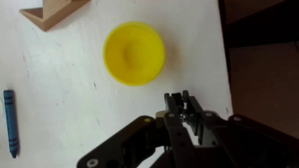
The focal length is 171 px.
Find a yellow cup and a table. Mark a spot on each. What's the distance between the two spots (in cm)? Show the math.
Yellow cup: pixel (134, 53), depth ≈ 18.7 cm
Table: pixel (70, 93), depth ≈ 20.3 cm
Gap in the image plane ≈ 9.0 cm
Depth gap = 20.3 - 18.7 = 1.6 cm
Straight-line distance = √(gap in the image plane² + depth gap²) = √(9.0² + 1.6²) = 9.1 cm
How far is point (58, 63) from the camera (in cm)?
19.8
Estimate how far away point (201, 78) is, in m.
0.196
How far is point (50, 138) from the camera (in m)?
0.213
